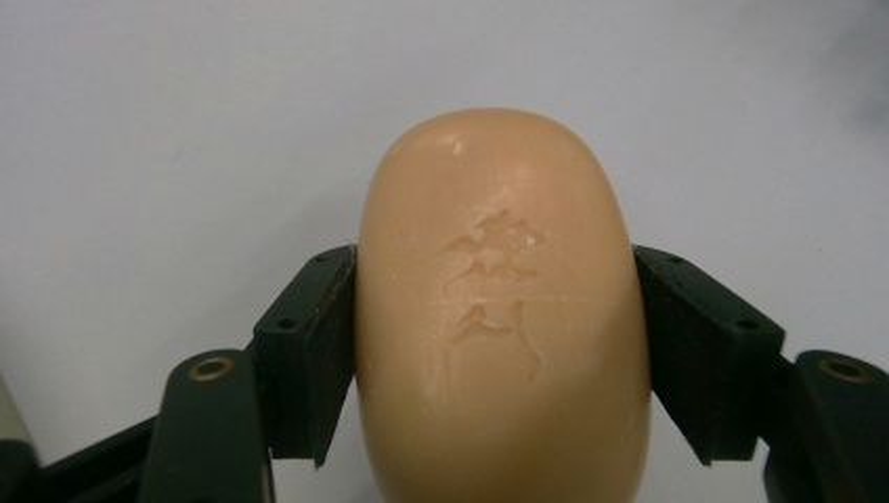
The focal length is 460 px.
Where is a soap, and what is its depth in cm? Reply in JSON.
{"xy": [502, 351], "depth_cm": 7.2}
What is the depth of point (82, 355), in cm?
14.8
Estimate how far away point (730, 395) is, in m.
0.07
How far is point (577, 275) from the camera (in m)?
0.08
